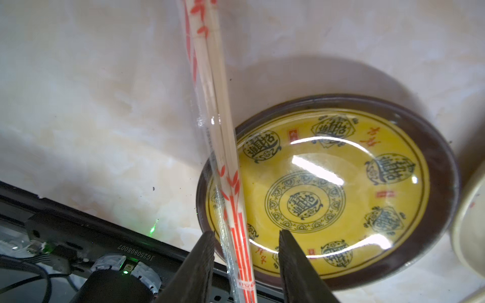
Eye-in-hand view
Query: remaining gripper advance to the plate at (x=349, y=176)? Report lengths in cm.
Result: 2.5 cm
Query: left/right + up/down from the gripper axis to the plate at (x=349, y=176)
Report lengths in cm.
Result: right: 6.6 cm, up: 2.4 cm
